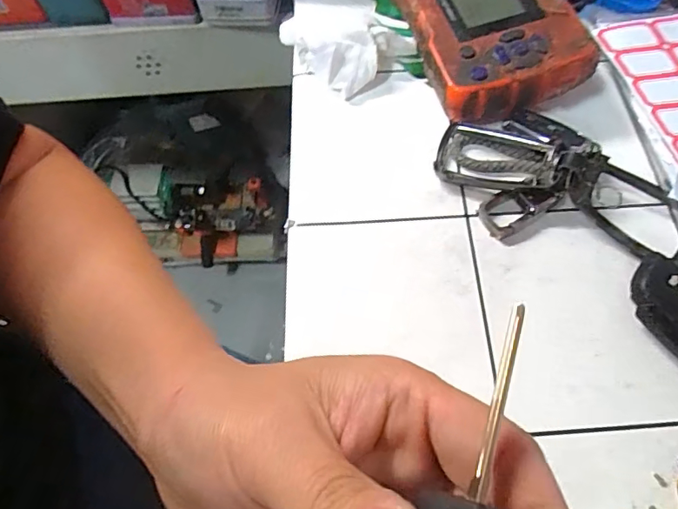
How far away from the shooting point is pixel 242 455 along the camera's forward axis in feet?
0.403

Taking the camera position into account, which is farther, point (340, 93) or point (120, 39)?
point (120, 39)

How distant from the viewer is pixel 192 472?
0.130m

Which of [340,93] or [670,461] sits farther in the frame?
[340,93]

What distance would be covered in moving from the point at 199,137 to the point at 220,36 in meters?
0.443

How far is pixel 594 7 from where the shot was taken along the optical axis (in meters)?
0.332

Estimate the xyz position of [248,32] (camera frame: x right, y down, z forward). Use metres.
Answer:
(-0.103, -0.258, 0.589)

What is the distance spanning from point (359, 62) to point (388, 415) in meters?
0.260

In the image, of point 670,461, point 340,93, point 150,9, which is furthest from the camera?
point 150,9

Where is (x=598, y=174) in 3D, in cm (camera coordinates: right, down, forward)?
(15.0, -4.6, 27.9)

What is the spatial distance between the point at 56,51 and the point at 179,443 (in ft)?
2.090

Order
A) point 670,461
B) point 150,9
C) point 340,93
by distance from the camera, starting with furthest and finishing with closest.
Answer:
1. point 150,9
2. point 340,93
3. point 670,461

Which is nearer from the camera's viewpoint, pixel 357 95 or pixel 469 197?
pixel 469 197

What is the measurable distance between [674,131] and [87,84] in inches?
25.77

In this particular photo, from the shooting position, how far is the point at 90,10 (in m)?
0.587

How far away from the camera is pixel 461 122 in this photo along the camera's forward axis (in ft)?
1.023

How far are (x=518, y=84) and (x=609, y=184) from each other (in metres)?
0.081

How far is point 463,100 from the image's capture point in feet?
0.963

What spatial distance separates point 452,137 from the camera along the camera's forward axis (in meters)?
0.312

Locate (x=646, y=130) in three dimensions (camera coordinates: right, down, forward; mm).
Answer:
(182, -73, 282)

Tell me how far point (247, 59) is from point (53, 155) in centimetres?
39.3

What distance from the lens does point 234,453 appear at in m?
0.124

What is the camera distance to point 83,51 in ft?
2.044
